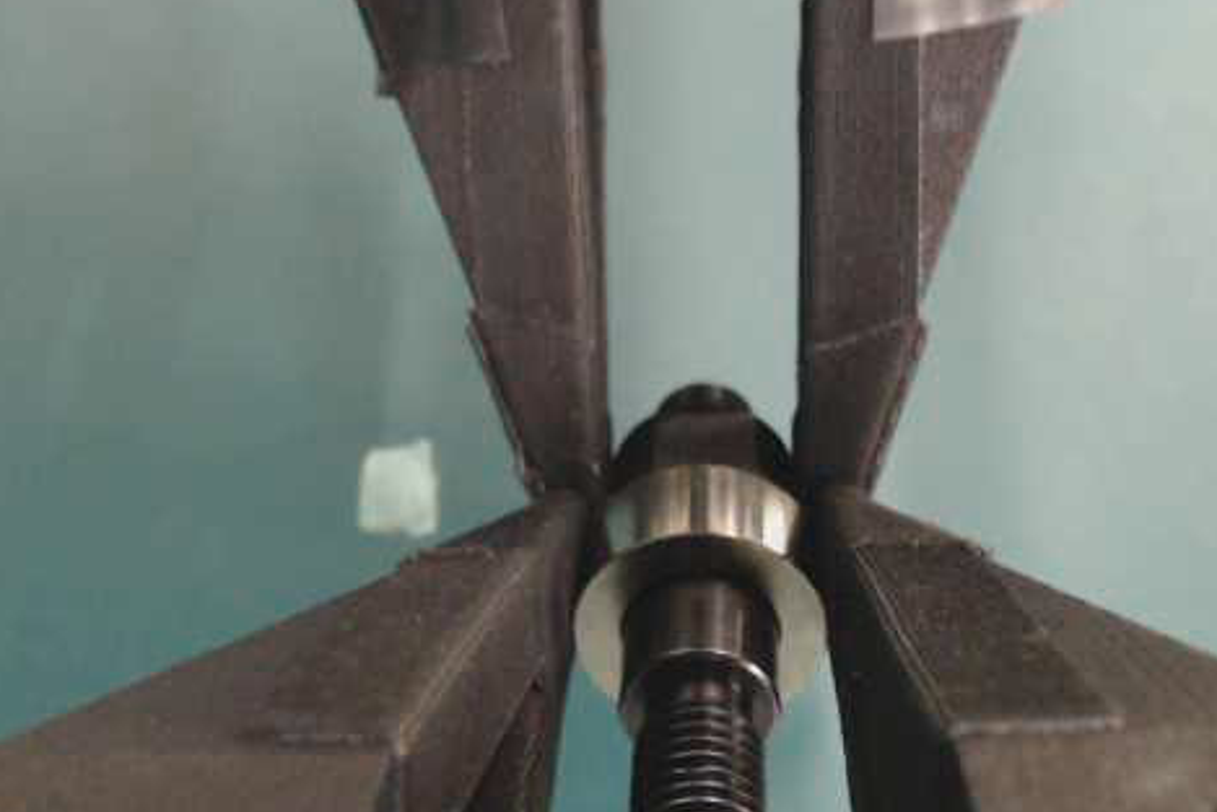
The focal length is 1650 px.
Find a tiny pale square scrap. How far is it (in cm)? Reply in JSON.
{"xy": [398, 489], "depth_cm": 26.5}
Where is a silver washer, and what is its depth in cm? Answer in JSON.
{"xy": [603, 626], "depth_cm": 16.4}
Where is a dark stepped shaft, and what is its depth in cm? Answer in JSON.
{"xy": [701, 753], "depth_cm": 14.7}
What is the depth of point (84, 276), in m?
0.278
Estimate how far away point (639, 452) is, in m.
0.177
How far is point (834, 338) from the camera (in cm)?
15.9
